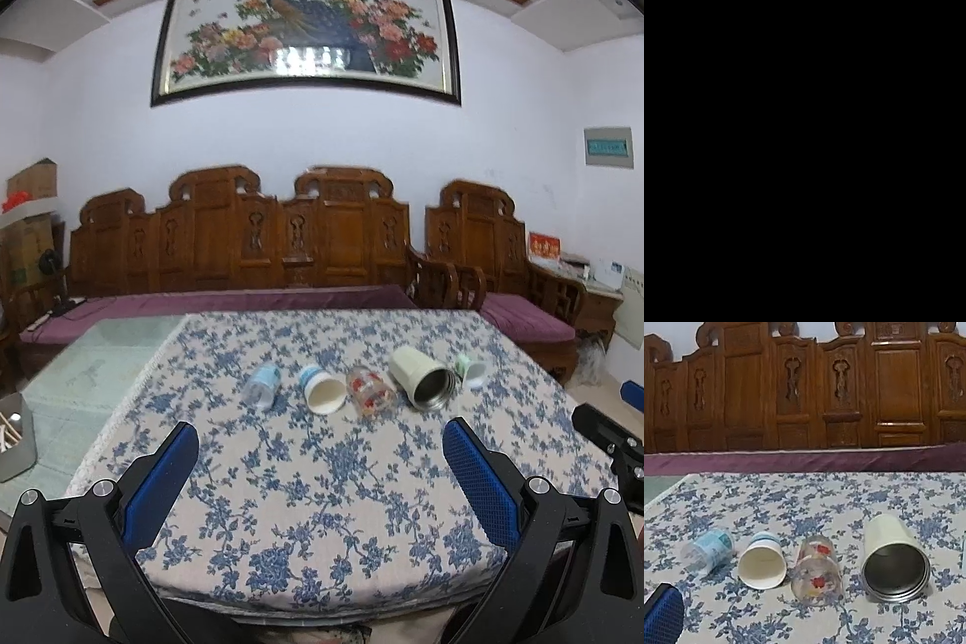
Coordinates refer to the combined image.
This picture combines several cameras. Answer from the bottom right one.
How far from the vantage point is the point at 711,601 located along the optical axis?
1.665 ft

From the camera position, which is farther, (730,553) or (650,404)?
(650,404)

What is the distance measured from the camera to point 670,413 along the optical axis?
1834 millimetres

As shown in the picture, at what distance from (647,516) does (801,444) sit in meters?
0.94

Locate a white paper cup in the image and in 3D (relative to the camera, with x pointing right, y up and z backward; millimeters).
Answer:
(763, 561), at (-61, -113, -524)

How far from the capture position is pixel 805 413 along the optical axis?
1.63 metres

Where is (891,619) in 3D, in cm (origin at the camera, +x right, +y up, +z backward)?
(10.9, -17.5, -44.0)

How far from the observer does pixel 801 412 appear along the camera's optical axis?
1.64 m

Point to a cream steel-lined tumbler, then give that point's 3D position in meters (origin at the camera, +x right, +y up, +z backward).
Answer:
[893,557], at (0.118, -0.100, -0.477)

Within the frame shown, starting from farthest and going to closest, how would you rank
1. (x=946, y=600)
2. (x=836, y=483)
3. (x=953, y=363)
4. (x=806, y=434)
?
(x=806, y=434) → (x=953, y=363) → (x=836, y=483) → (x=946, y=600)

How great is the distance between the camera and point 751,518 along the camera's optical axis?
29.71 inches

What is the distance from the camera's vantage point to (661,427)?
1.86 m

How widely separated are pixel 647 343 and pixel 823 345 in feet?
3.30

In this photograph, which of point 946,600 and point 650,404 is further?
point 650,404

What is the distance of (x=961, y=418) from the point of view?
1436mm

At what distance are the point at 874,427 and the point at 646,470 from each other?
104.3cm

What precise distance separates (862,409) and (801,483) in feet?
2.48

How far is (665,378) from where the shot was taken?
1818mm

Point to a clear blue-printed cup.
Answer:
[710, 549]

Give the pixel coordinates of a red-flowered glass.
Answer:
[815,567]

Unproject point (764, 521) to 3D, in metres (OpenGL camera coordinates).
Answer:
(-0.082, -0.077, -0.745)
